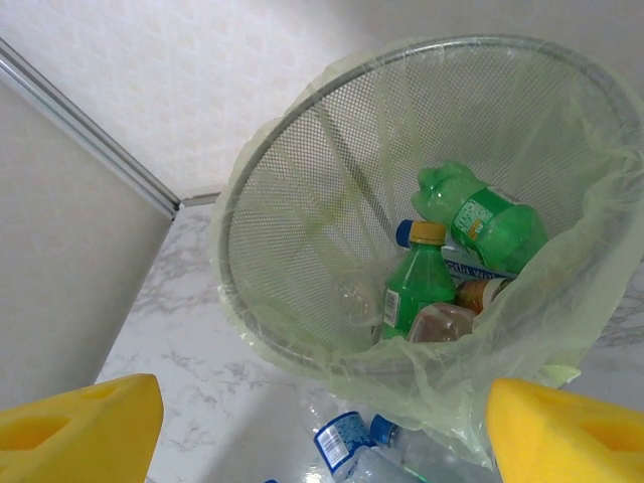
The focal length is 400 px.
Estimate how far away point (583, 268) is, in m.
0.162
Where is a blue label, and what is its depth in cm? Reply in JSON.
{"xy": [338, 440], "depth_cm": 39.8}
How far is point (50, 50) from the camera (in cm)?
63.5
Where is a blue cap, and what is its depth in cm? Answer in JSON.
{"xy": [400, 228], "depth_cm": 44.9}
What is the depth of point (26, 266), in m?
0.683
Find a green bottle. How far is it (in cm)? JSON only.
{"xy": [421, 282], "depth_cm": 33.9}
